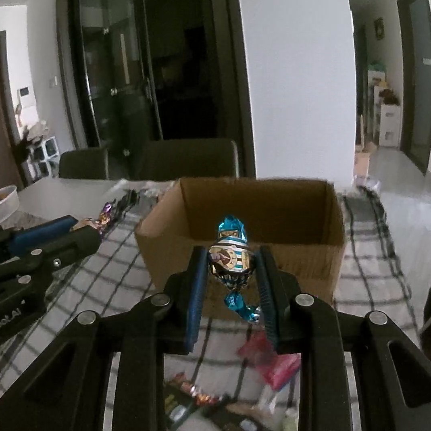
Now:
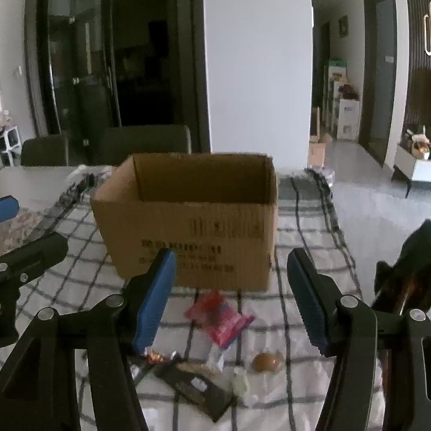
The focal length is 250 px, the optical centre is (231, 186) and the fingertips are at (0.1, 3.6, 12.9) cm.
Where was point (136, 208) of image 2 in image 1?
[187, 243]
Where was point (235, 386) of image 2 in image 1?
[286, 427]
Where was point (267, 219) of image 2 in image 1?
[335, 260]
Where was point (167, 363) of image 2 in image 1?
[216, 405]
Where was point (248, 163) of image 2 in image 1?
[308, 192]
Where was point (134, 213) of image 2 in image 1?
[185, 250]
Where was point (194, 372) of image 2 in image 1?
[244, 414]
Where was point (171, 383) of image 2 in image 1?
[219, 424]
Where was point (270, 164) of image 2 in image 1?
[332, 194]
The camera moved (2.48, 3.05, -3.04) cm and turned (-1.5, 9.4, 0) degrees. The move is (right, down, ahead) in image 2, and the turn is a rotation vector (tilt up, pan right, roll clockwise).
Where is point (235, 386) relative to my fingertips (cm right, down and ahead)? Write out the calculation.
Same point in image 1: (286, 427)
Lens distortion: too large to triangulate
Depth by eye ≈ 20.5 cm
Right of the camera ≈ 0.4 cm
Down from the camera ≈ 21.7 cm
From the fingertips = (right, down, depth) - fingertips = (0.4, 21.7, 20.5) - (0.1, 3.6, 12.9) = (0.3, 18.1, 7.6) cm
Between the fingers? no
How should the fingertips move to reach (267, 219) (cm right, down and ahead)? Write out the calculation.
Same point in image 1: (335, 260)
Lens distortion: too large to triangulate
Depth by eye ≈ 26.1 cm
Right of the camera = (x - centre x) * depth / focal length = (267 - 231) * 26.1 / 250 = 3.8 cm
Down from the camera = (y - centre y) * depth / focal length = (219 - 186) * 26.1 / 250 = 3.4 cm
From the fingertips = (right, down, depth) - fingertips = (3.8, 3.4, 26.1) - (0.1, 3.6, 12.9) = (3.7, -0.2, 13.2) cm
Between the fingers? no
